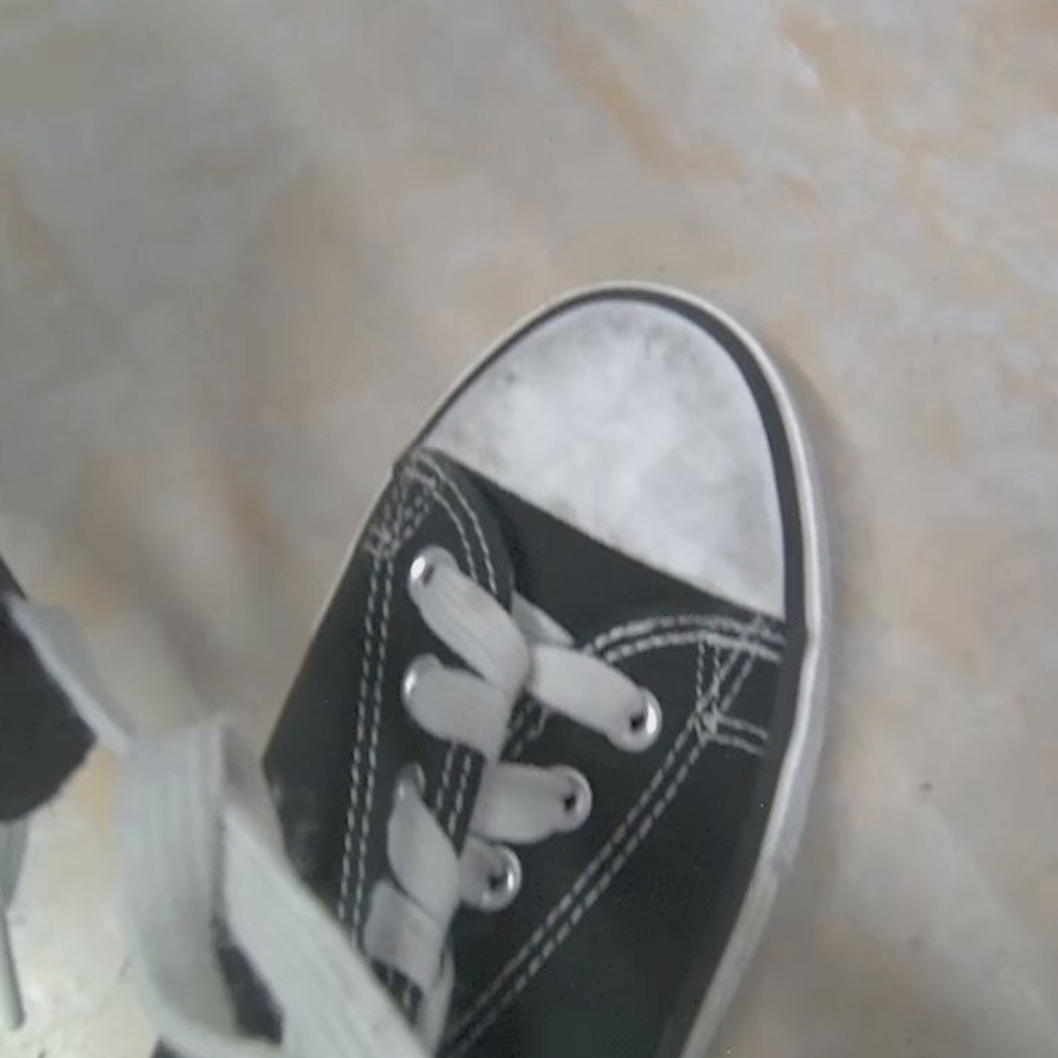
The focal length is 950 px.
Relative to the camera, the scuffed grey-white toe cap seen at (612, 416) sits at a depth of 16.4 centimeters.
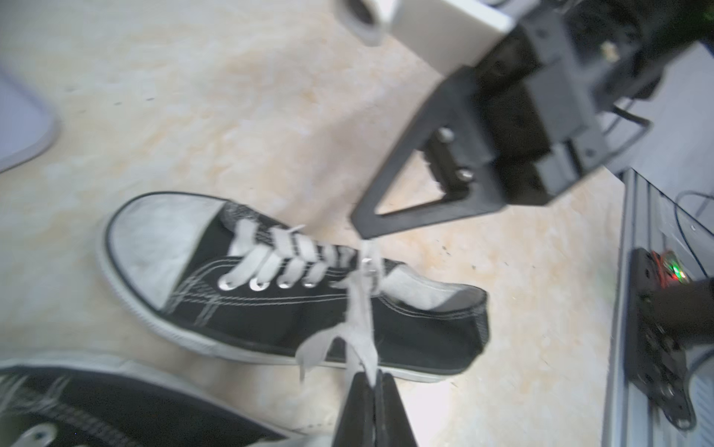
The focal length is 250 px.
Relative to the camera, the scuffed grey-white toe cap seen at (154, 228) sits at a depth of 14.9 centimeters.
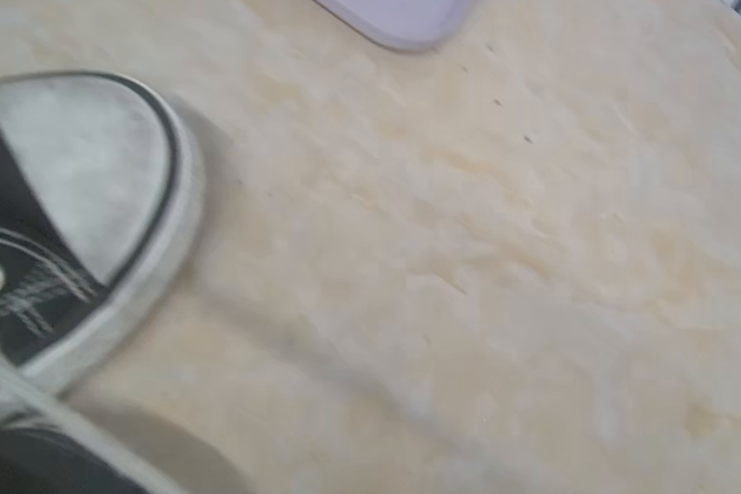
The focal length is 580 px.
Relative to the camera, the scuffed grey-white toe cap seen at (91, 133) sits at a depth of 18.3 centimeters.
